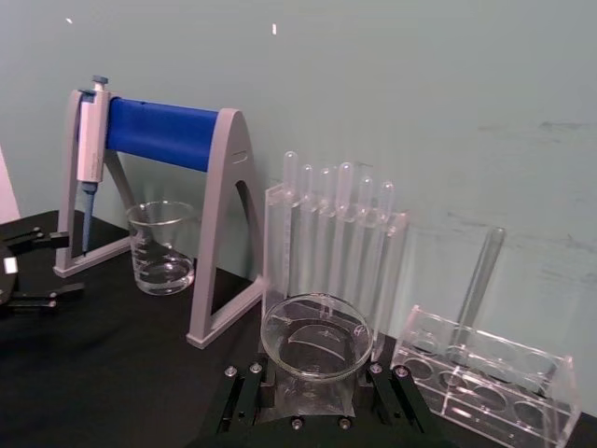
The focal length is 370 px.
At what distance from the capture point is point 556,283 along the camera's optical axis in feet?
1.170

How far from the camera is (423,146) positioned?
38.0cm

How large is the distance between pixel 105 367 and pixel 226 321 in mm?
141

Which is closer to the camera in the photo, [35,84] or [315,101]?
[315,101]

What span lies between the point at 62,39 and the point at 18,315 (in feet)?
1.725

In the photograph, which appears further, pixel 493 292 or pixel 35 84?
pixel 35 84

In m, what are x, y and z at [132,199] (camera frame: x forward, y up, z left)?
(0.623, 0.043, 0.278)

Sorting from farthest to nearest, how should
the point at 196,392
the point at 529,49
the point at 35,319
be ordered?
1. the point at 35,319
2. the point at 196,392
3. the point at 529,49

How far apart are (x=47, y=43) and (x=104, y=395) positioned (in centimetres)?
63.4

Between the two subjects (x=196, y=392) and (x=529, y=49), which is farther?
(x=196, y=392)

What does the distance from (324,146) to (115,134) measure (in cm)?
27.4

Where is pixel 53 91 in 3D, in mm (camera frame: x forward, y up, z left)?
(698, 254, 465)

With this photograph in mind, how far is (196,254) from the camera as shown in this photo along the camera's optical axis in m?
0.579

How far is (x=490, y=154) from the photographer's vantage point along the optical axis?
35.0cm

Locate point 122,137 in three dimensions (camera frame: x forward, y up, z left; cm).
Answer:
(47.2, 11.2, 22.4)

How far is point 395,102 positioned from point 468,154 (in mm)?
90

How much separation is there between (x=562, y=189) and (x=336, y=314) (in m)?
0.287

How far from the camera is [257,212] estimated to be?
18.58 inches

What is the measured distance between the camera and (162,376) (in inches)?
15.54

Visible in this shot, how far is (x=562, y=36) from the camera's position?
0.295 meters

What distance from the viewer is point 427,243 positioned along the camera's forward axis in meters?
0.412

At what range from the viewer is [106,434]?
33.1 cm

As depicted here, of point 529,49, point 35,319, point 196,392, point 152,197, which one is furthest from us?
point 152,197
